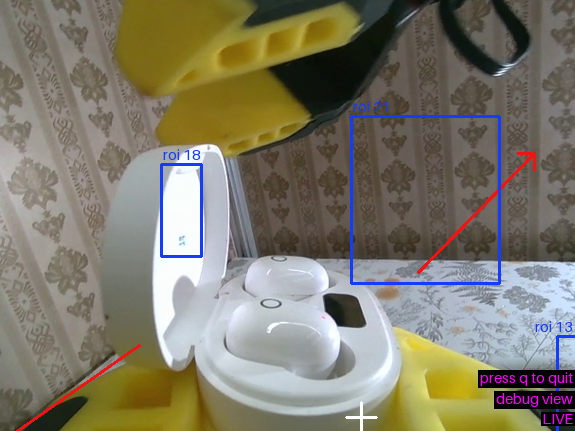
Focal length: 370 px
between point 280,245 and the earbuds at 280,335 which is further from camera point 280,245
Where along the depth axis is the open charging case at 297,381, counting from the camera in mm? 58
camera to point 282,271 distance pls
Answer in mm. 90
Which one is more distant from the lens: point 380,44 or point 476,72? point 476,72
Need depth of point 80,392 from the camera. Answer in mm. 64
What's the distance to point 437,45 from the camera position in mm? 644
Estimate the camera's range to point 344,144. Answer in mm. 771
